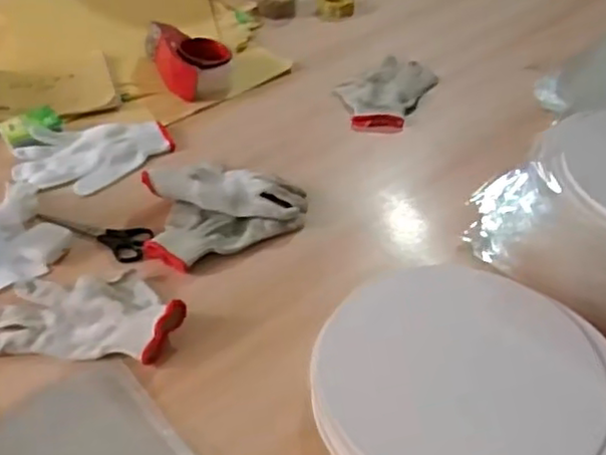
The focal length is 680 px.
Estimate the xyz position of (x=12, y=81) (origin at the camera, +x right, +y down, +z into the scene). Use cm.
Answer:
(-41.8, -21.0, 98.9)

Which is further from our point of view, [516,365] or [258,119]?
[258,119]

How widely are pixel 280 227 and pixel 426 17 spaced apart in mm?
616

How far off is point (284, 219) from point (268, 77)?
1.127 ft

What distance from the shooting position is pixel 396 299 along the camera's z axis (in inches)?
23.13

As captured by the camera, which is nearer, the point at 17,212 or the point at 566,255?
the point at 566,255

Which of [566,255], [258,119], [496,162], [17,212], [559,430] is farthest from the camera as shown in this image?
[258,119]

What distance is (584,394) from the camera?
551 millimetres

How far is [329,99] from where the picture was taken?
1.007 metres

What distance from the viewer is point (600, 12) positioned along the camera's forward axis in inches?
44.56

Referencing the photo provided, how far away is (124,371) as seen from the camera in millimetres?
631

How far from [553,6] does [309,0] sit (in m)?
0.428

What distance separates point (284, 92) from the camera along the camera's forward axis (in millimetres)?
1018

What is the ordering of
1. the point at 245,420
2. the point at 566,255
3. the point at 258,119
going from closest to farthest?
the point at 245,420, the point at 566,255, the point at 258,119

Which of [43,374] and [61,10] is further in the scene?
[61,10]

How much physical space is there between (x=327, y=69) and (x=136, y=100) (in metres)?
0.296

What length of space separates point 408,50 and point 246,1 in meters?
0.310

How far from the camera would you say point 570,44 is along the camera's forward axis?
108.9 centimetres

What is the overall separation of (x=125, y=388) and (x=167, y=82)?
0.520 metres

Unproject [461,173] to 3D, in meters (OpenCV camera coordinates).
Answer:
(0.206, -0.071, 0.883)

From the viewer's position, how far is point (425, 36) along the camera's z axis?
1.178 m

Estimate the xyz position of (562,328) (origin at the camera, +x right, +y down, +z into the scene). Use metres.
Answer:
(0.231, 0.090, 0.604)

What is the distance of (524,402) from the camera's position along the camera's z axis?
54.3cm
